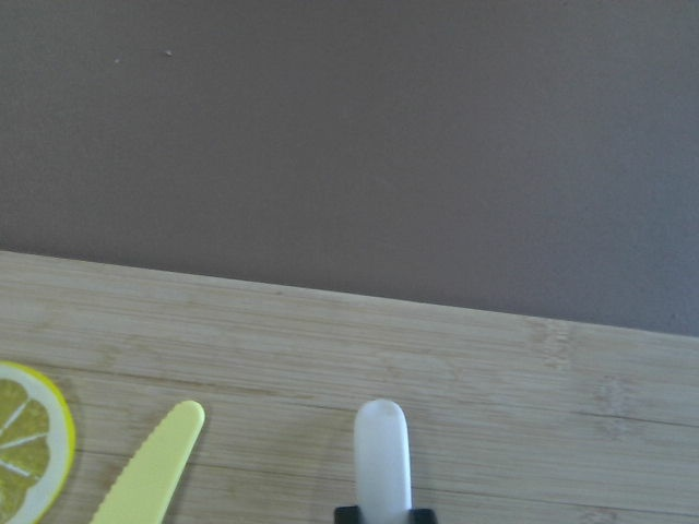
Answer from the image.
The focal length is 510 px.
the spot at (379, 150) camera range: 22.4 centimeters
line length the spot at (441, 139) to the spot at (531, 231): 5.7 centimeters
estimated depth of the spot at (137, 212): 20.5 centimeters
line length the spot at (379, 150) to the spot at (482, 106): 5.5 centimeters
direct distance the spot at (483, 487)–the spot at (671, 464): 7.1 centimeters
estimated depth of the spot at (531, 231): 21.9 centimeters
viewer distance to the spot at (671, 464): 18.1 centimeters
depth at the spot at (441, 139): 22.9 centimeters
